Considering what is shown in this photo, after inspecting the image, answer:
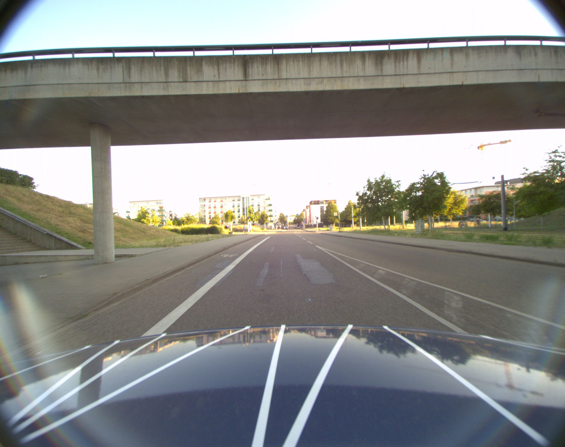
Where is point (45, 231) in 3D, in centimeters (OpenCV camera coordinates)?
(-1529, 36, 1275)

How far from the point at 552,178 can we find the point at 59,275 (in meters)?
37.7

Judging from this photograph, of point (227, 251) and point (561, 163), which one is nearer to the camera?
point (227, 251)

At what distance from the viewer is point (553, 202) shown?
21165 millimetres

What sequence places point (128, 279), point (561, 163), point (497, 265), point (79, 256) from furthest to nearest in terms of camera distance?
point (561, 163)
point (79, 256)
point (497, 265)
point (128, 279)

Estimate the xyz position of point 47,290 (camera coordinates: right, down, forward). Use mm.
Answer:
(-6065, 1659, 5093)

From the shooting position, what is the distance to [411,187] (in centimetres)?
1862

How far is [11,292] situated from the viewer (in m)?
5.03

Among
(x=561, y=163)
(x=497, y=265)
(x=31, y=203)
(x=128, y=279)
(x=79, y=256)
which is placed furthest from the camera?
(x=561, y=163)

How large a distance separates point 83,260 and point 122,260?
6.16ft

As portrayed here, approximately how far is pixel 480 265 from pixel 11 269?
61.8 ft

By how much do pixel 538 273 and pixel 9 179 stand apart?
3372 cm

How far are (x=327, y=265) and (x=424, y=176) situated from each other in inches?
841

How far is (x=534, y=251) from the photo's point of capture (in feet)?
29.9

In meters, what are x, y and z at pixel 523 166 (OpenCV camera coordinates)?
(27.17, -6.73, 22.51)

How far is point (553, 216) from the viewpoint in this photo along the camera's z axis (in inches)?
1020

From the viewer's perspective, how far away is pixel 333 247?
13249mm

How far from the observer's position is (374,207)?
25510 millimetres

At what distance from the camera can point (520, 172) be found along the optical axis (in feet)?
74.7

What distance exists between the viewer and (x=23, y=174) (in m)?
18.3

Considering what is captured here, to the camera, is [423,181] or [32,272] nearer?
[32,272]

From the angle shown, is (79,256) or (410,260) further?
(79,256)

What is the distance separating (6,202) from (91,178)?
13.8 m
